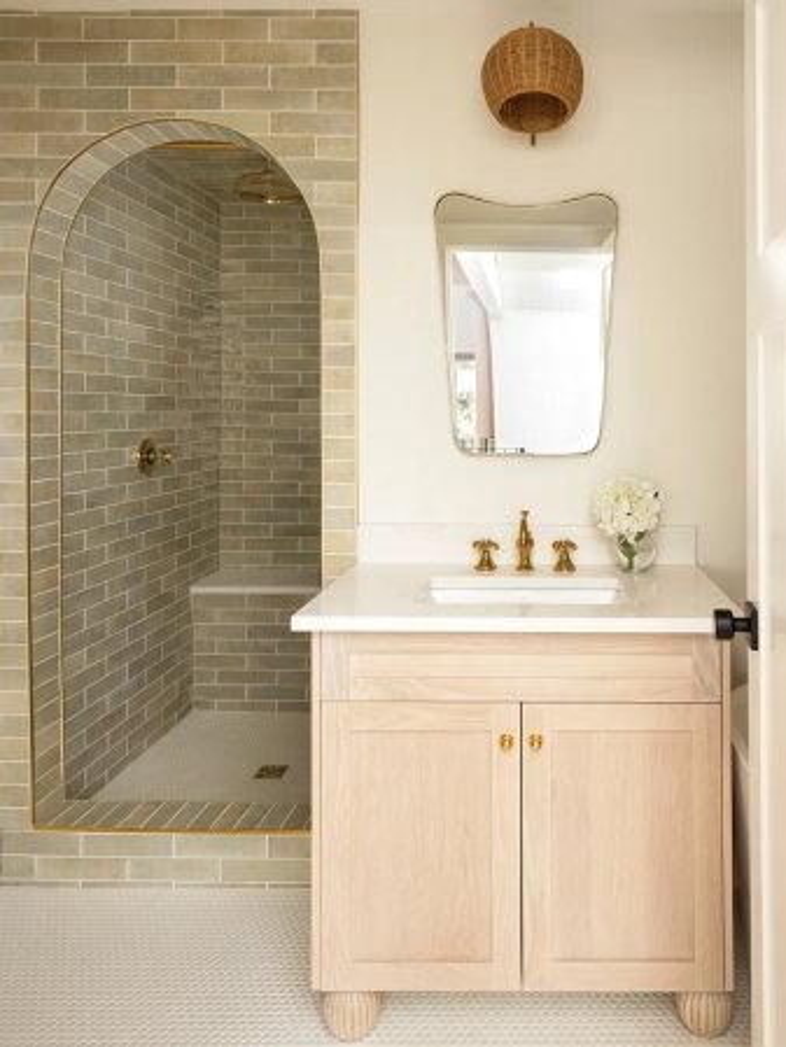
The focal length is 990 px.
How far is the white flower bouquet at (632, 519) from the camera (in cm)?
268.5
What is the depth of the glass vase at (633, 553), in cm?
273.8
